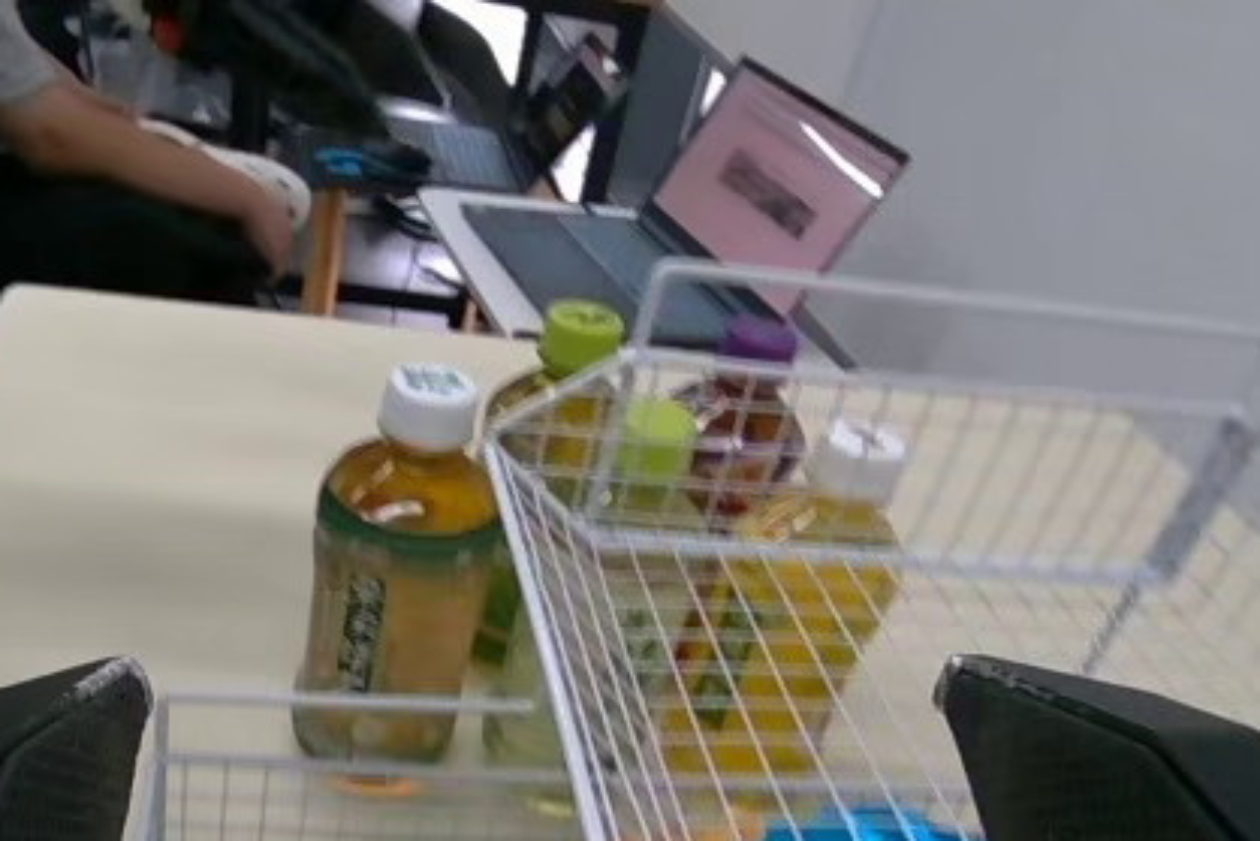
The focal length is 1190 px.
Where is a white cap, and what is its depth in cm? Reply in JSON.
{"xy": [429, 411], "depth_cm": 35.4}
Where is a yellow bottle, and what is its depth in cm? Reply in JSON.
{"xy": [782, 625], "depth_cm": 38.4}
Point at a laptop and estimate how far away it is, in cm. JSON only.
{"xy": [776, 179], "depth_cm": 113.9}
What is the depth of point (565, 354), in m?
0.408
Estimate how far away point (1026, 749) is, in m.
0.090
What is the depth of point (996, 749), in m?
0.095
